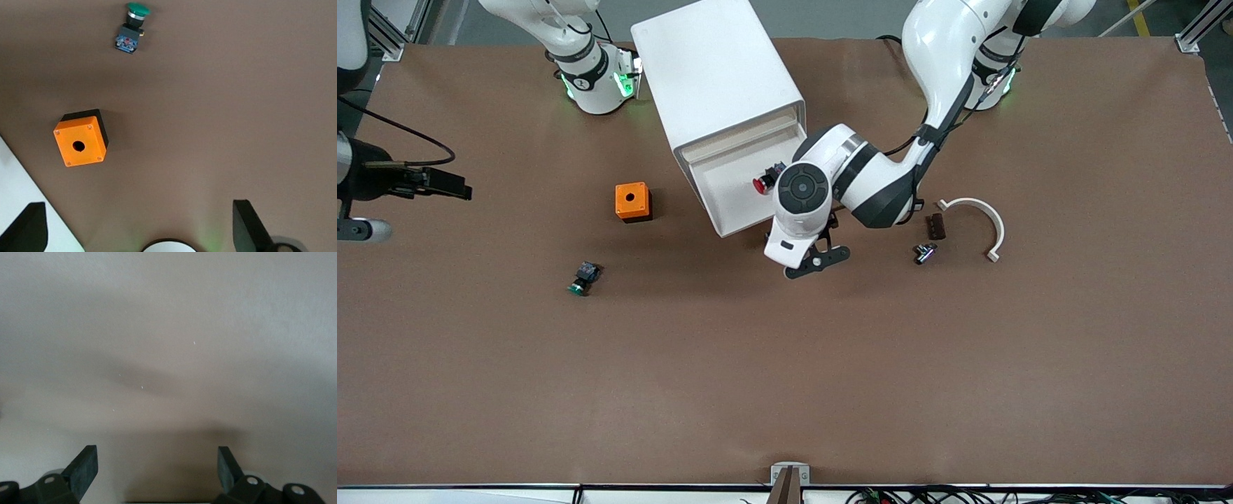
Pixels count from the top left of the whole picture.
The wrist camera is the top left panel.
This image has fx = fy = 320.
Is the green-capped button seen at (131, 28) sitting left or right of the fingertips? Left
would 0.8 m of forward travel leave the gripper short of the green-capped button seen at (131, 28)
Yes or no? No
